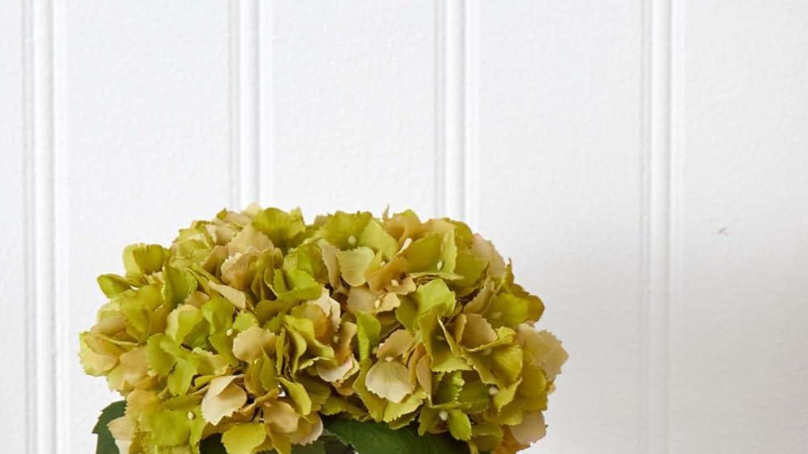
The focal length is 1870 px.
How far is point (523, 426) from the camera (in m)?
0.855
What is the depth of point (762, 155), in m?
1.151
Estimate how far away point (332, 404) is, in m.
0.815
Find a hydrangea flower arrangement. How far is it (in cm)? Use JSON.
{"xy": [318, 361], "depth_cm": 80.6}
